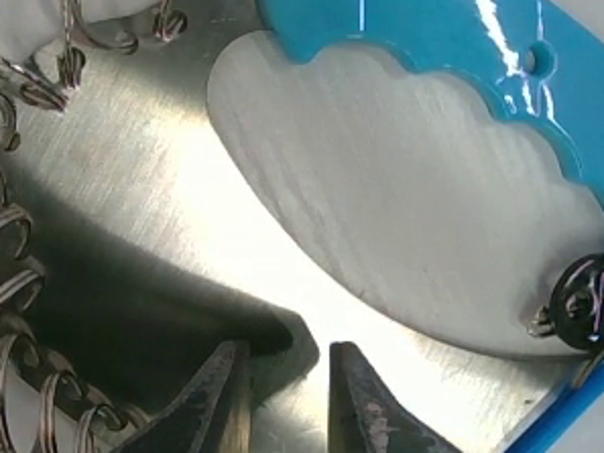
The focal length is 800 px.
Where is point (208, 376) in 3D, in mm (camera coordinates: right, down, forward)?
(-14, 23, 122)

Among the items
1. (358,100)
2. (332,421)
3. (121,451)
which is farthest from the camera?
(358,100)

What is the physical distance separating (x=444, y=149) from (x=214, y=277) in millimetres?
55

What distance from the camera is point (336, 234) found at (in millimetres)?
158

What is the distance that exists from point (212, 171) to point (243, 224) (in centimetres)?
1.2

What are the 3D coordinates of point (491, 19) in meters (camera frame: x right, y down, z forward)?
(0.039, -0.042, 0.164)

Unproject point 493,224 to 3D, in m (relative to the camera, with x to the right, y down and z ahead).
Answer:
(0.041, 0.000, 0.170)

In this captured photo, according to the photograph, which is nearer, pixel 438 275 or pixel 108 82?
pixel 108 82

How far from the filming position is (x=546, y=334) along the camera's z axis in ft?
0.58

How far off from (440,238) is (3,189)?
0.09 meters

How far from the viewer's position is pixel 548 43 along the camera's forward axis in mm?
169

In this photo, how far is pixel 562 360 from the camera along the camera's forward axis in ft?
0.59

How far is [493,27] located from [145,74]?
0.07 m

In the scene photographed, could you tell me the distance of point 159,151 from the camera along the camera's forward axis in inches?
5.71

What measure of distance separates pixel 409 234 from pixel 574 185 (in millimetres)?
42

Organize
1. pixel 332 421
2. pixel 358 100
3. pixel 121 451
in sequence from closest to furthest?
pixel 121 451 → pixel 332 421 → pixel 358 100

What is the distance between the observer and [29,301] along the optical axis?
0.14 m

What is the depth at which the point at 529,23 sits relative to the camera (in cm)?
16.7

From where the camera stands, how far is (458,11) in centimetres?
16.1

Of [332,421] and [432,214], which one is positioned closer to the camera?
[332,421]

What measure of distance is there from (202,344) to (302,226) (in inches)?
1.17

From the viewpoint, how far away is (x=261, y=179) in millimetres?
152

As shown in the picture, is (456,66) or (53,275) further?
(456,66)
